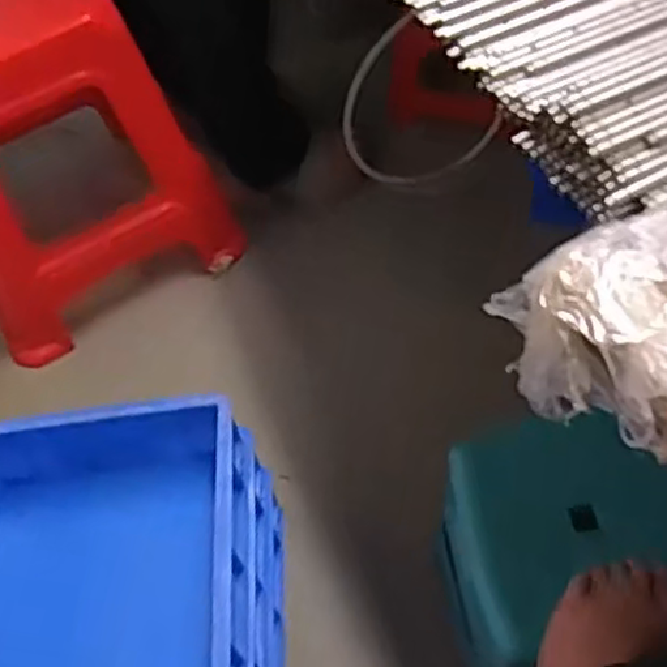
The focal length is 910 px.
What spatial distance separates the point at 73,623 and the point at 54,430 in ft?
0.66

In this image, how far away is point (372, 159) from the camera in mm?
1490

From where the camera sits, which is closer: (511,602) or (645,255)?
(645,255)

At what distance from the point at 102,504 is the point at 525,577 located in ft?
1.49

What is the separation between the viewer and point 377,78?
1457mm

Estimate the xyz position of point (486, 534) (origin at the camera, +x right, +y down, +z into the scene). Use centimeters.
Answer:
(14.5, 18.8, 86.7)

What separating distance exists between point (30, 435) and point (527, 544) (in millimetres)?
541

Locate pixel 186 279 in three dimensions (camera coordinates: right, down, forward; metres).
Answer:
(-0.233, -0.088, 1.471)

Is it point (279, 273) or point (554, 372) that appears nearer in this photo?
point (554, 372)

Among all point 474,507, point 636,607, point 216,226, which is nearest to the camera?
point 636,607

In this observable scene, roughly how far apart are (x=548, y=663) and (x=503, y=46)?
517 mm

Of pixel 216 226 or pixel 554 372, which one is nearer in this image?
pixel 554 372

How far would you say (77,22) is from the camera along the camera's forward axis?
1.17m

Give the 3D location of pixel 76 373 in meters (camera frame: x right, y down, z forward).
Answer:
(-0.397, 0.060, 1.455)

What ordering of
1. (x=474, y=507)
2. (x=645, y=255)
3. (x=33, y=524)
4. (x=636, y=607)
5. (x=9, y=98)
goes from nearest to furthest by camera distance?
1. (x=645, y=255)
2. (x=636, y=607)
3. (x=474, y=507)
4. (x=33, y=524)
5. (x=9, y=98)

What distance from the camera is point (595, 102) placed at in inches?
19.90

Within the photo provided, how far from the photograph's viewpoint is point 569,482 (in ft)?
2.89

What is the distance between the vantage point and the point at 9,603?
978 millimetres

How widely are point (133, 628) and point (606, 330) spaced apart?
70.3 centimetres

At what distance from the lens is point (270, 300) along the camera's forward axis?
1.51 meters

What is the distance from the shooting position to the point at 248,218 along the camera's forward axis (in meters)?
1.53

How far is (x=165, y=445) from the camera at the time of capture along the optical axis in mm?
1000

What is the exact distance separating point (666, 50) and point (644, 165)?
9.9 centimetres
